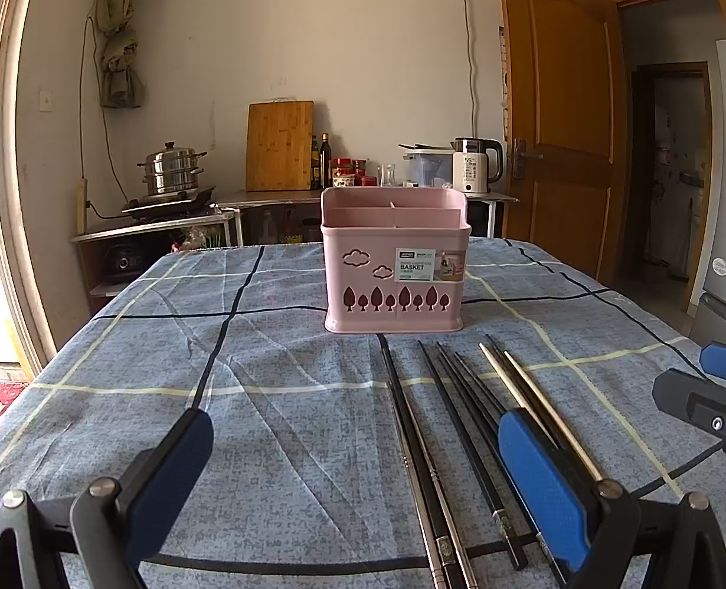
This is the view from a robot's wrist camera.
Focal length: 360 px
The spot at (179,325) is it farther from camera than the spot at (333,167)? True or false?
Answer: False.
Range to the spot at (372,24) in inches?
Answer: About 56.6in.
Which one is farther, camera-wise: the spot at (313,556) or the spot at (110,233)?
Answer: The spot at (110,233).
Work out how far the spot at (313,556) is from the spot at (333,167). [inches]
Answer: About 65.3in.
What distance is there between the spot at (179,325) and the spot at (631,155) in inches?
Answer: About 86.2in.
Along the viewing direction, how far away is the spot at (526,262) in inches?
Answer: About 23.9in.
How far apart, point to point, are the spot at (372,24) and the spot at (110,233) in inches?
Answer: About 60.3in.
